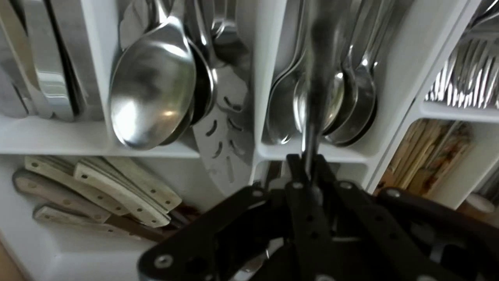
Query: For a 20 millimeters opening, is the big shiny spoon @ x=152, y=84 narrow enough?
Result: No.
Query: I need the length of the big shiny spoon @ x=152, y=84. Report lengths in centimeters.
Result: 9.1
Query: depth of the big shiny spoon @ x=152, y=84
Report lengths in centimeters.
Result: 20.1
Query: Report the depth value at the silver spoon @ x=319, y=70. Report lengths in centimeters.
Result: 14.4
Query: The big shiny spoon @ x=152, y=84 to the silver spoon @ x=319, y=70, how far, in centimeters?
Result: 11.8
